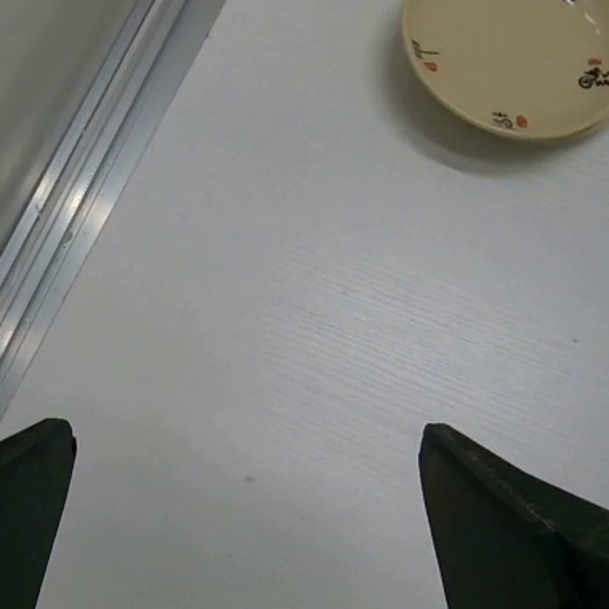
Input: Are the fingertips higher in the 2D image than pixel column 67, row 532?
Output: Yes.
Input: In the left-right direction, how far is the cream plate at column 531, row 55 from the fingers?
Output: 18.0 cm to the right, roughly.
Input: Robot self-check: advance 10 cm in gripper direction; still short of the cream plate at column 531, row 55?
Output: yes
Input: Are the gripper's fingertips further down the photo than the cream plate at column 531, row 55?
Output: Yes.
